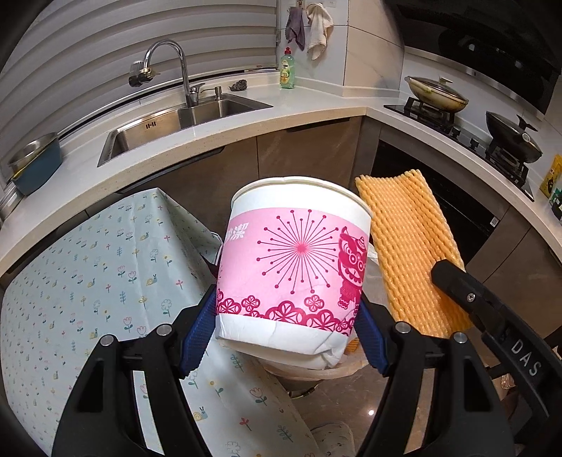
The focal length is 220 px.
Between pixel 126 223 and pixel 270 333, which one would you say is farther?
pixel 126 223

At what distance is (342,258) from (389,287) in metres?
0.06

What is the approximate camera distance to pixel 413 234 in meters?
0.14

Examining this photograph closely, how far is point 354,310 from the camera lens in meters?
0.09

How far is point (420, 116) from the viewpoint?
72.7cm

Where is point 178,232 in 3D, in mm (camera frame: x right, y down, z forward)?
(-202, 7, 390)

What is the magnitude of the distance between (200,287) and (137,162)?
0.33m

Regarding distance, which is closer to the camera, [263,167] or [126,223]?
[126,223]

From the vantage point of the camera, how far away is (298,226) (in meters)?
0.10

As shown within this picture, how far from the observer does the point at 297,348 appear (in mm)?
77

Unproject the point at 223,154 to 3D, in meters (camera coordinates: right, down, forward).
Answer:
(-0.154, -0.197, 0.538)

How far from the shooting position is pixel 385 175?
0.84 m

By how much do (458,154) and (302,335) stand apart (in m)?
0.78

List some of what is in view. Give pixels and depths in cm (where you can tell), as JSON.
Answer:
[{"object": "sink", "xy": [183, 120], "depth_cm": 78.8}, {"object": "soap bottle", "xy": [287, 70], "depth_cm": 83.3}, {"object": "blue pot", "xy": [35, 165]}, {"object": "floral cloth", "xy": [105, 281], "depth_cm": 25.7}, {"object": "tap", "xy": [185, 69], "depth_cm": 63.0}]

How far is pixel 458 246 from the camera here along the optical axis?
25.71 inches

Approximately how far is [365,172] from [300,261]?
37.66 inches

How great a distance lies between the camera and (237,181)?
2.053 ft

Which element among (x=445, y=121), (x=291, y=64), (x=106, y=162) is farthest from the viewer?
(x=291, y=64)
